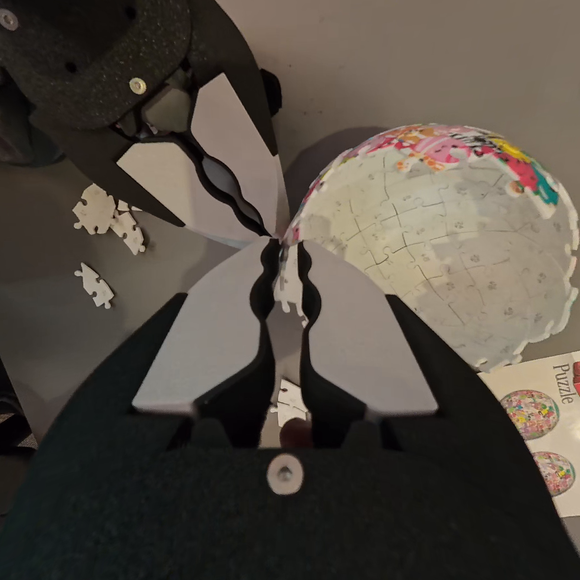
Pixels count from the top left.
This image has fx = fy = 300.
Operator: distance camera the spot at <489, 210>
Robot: 10.5 cm
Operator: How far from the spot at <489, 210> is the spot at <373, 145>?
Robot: 5.0 cm
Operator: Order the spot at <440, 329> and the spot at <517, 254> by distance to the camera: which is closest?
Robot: the spot at <517, 254>
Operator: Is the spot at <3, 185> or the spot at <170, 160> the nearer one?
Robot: the spot at <170, 160>
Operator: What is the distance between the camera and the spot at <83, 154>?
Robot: 12.5 cm
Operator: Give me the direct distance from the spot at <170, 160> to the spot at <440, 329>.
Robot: 14.7 cm
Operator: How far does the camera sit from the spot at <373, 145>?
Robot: 11.8 cm
